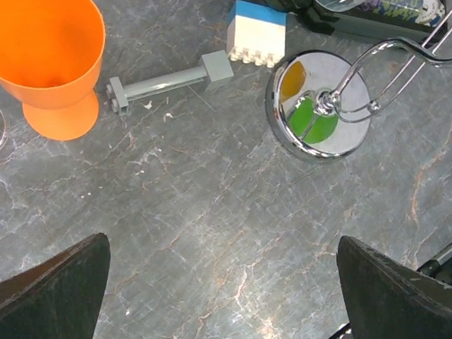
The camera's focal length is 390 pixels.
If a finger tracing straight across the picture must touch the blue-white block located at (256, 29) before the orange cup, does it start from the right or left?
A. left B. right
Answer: B
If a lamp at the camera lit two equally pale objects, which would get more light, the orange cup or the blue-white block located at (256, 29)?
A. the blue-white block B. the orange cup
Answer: B
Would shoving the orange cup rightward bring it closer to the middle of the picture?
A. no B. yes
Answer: B
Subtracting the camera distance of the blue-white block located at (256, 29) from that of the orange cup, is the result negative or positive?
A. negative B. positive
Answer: A
